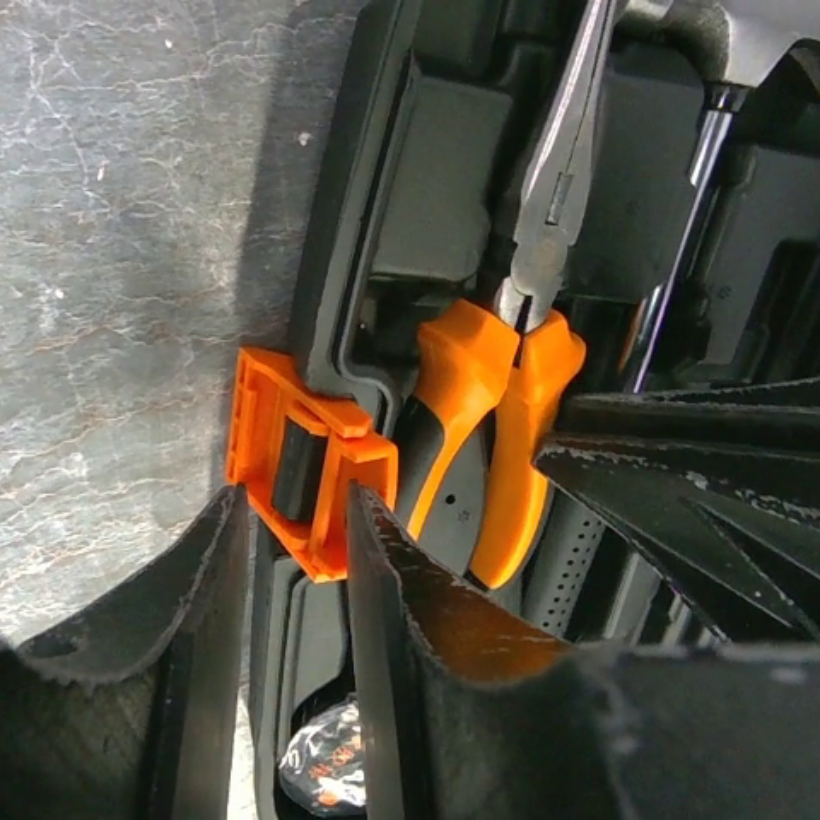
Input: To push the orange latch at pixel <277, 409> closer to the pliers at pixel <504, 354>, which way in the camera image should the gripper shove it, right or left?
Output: right
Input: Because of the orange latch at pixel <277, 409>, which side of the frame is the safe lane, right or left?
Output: right
